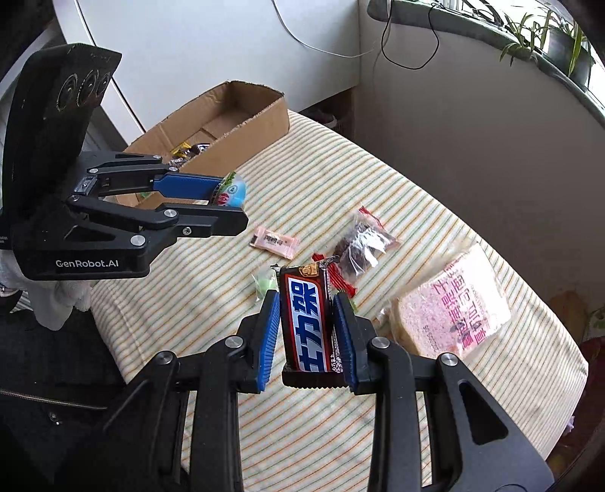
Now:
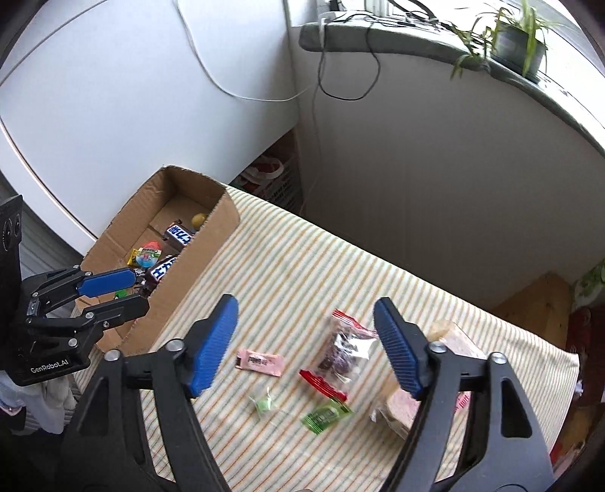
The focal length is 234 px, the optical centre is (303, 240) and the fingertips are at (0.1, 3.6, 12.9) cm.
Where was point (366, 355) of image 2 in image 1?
[384, 249]
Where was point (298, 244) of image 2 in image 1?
[339, 153]
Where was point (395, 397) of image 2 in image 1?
[408, 302]
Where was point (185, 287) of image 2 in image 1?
[225, 168]
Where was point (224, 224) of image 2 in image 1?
[275, 123]
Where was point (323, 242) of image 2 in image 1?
[362, 156]
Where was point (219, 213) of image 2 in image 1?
[272, 110]
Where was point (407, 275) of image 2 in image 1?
[435, 201]
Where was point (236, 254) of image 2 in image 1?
[280, 152]
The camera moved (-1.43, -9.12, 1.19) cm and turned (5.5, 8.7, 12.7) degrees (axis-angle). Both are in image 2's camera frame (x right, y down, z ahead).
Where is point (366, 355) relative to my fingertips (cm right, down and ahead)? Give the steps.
Match in image 1: (384, 249)
Lens distortion: too large to triangulate
Estimated depth ~ 19.0 cm
Right of the camera ~ 5.7 cm
Down from the camera ~ 10.6 cm
Offset = (right, down, depth) - fingertips = (5.7, 10.6, 19.0) - (0.1, 3.6, 12.9) = (5.6, 7.0, 6.1) cm
Is that point where the fingertips would close? no
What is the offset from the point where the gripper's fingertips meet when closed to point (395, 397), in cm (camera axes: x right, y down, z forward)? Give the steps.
Match in image 1: (408, 302)
Lens distortion: too large to triangulate
Estimated depth ~ 15.7 cm
Right of the camera ~ 8.0 cm
Down from the camera ~ 13.6 cm
Offset = (right, down, depth) - fingertips = (8.0, 13.6, 15.7) - (0.1, 3.6, 12.9) = (7.9, 10.0, 2.8) cm
Is that point where the fingertips would close? no
